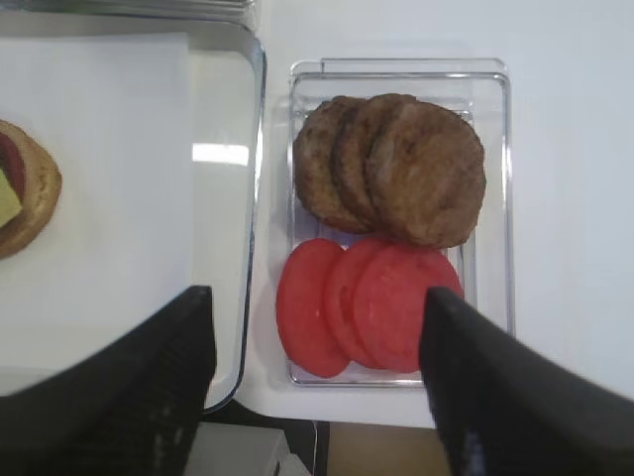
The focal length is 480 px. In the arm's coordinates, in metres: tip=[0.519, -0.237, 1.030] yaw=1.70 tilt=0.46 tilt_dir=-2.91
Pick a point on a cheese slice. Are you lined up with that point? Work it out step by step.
Cheese slice: at (10, 202)
Where the gripper would land: (329, 285)
Gap right in the image ≈ -0.193 m
Gap up in the image ≈ 0.049 m
Image right, in the arm's axes = (cos(yaw), sin(yaw)) = (cos(1.70), sin(1.70)) = (-0.129, 0.992)
Image up, in the arm's axes = (-sin(yaw), cos(yaw)) = (-0.992, -0.129)
Move = gap right × image right + gap up × image up = -0.193 × (-0.129, 0.992) + 0.049 × (-0.992, -0.129) = (-0.024, -0.198) m
New position = tip + move = (0.519, -0.237) + (-0.024, -0.198) = (0.495, -0.435) m
Distance to move = √((-0.024)² + (-0.198)²) = 0.199 m
Lined up (within 0.02 m)? 0.199 ≥ 0.02, so no
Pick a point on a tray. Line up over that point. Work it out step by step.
Tray: at (472, 88)
Where the gripper would land: (329, 285)
Gap right in the image ≈ 0.096 m
Gap up in the image ≈ 0.133 m
Image right, in the arm's axes = (cos(yaw), sin(yaw)) = (cos(1.70), sin(1.70)) = (-0.129, 0.992)
Image up, in the arm's axes = (-sin(yaw), cos(yaw)) = (-0.992, -0.129)
Move = gap right × image right + gap up × image up = 0.096 × (-0.129, 0.992) + 0.133 × (-0.992, -0.129) = (-0.144, 0.078) m
New position = tip + move = (0.519, -0.237) + (-0.144, 0.078) = (0.375, -0.159) m
Distance to move = √((-0.144)² + 0.078²) = 0.164 m
Lined up already (within 0.02 m)? 0.164 ≥ 0.02, so no
